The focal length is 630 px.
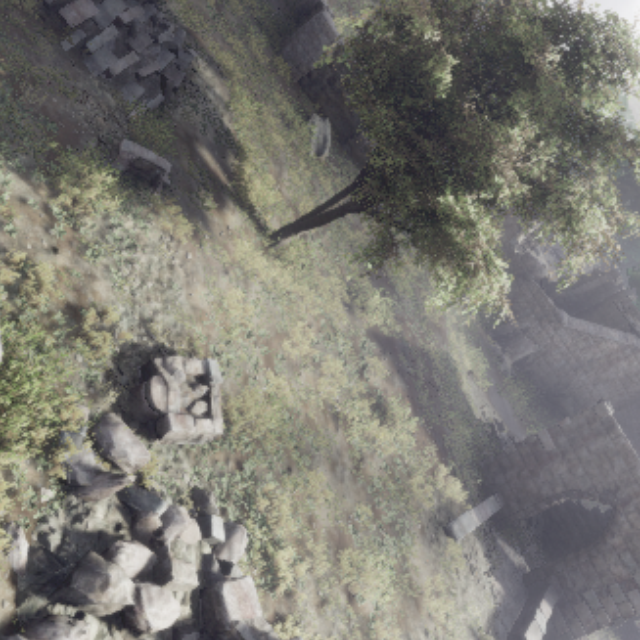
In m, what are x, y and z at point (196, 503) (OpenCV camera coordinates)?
(-1.97, 2.92, 10.48)

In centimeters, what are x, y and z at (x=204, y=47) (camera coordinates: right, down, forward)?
(-351, -835, 1857)

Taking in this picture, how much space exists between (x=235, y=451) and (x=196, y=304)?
300 centimetres

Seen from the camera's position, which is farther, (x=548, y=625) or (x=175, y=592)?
(x=548, y=625)

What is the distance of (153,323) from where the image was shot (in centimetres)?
1118

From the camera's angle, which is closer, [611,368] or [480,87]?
[480,87]

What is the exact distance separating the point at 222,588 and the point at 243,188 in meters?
10.1

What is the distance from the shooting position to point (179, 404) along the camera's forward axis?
34.1ft

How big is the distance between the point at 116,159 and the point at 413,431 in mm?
11099

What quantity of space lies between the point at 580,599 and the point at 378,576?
10796mm

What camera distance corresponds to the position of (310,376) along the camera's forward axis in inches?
624

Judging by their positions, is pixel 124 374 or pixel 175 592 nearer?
pixel 175 592

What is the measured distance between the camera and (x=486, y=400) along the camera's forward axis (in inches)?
1138

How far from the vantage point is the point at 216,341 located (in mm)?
12879

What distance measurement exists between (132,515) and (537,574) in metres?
16.6

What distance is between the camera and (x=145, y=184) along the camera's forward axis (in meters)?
13.1

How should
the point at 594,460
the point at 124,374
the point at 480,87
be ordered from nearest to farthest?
the point at 124,374 < the point at 480,87 < the point at 594,460

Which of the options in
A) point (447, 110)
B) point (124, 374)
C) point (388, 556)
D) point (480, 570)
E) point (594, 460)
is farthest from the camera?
point (594, 460)

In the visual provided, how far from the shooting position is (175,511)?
9.56m

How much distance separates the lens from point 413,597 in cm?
1447

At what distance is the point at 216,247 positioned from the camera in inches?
556

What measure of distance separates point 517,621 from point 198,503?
12631mm

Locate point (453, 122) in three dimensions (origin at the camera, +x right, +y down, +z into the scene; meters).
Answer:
(2.56, -3.81, 11.62)
